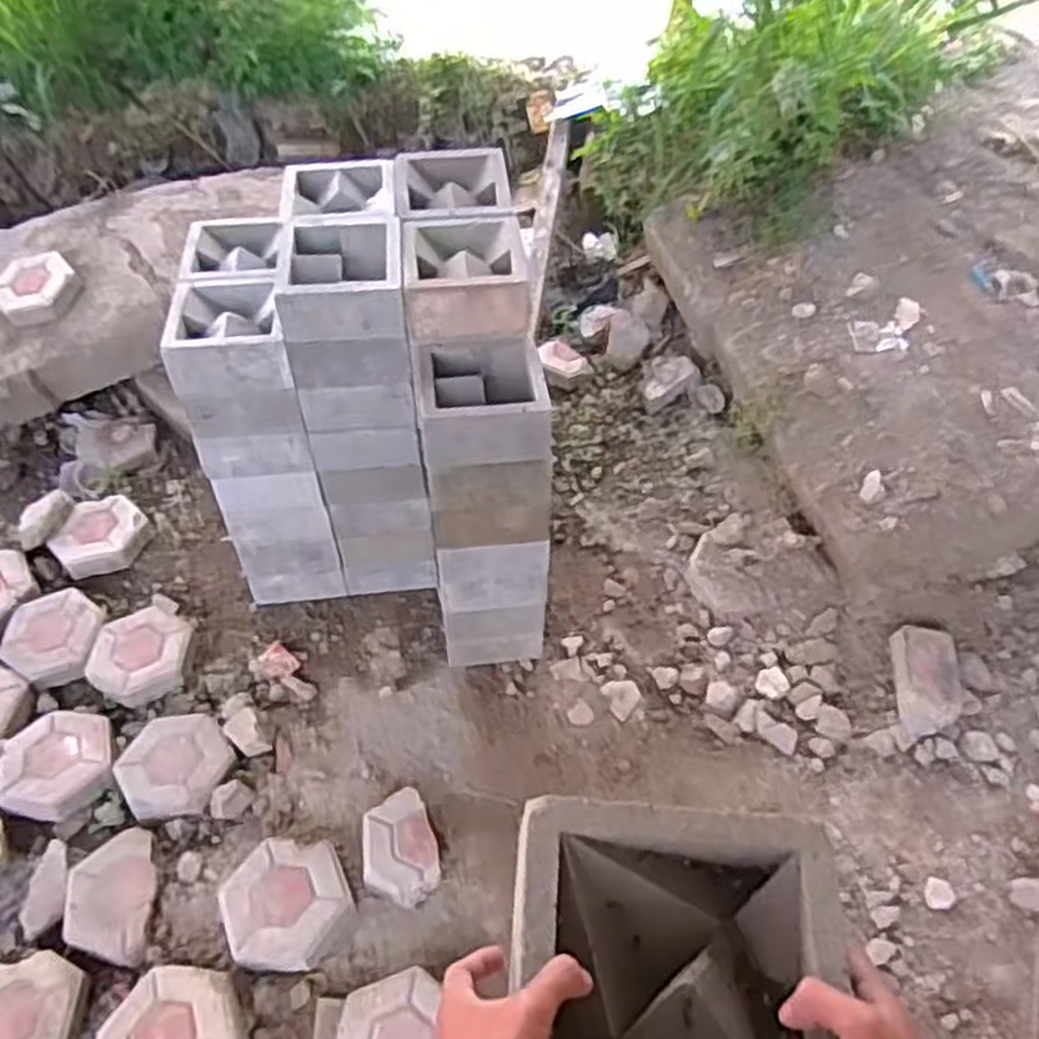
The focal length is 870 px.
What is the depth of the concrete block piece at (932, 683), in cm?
171.2
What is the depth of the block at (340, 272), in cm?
146.1
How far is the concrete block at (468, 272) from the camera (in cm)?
147.5
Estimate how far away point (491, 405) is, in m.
1.349
